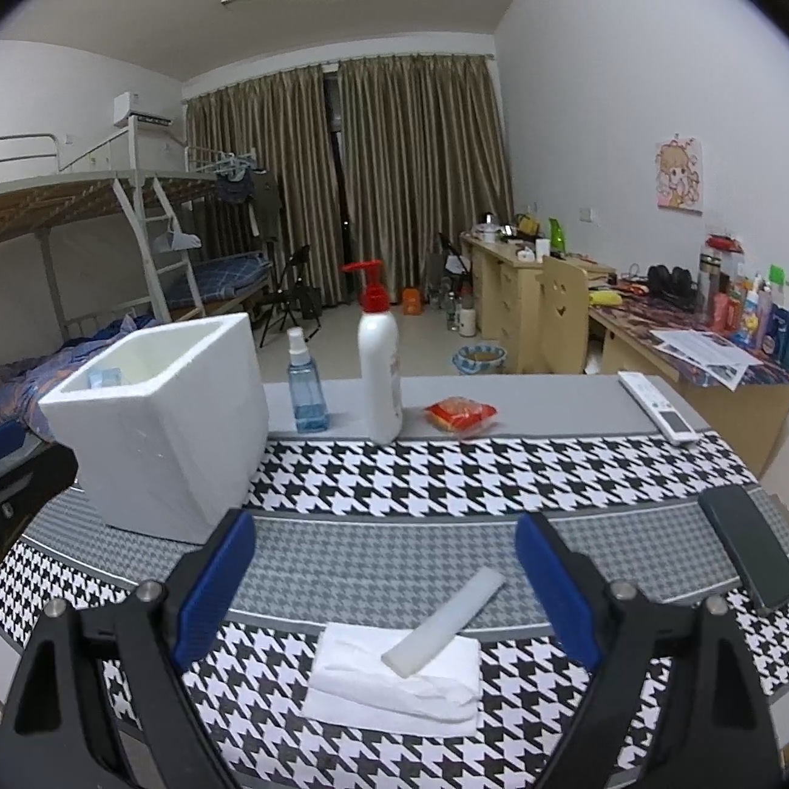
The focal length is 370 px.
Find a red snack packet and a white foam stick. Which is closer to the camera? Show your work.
Red snack packet: at (461, 413), depth ≈ 42.3 cm
White foam stick: at (445, 619), depth ≈ 22.7 cm
Depths: 22.7 < 42.3
Answer: white foam stick
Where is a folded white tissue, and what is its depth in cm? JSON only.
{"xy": [393, 683], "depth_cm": 18.8}
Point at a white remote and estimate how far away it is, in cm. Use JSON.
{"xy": [657, 407], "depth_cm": 40.9}
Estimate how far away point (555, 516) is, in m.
0.31
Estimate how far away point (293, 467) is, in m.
0.40
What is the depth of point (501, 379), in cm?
54.3
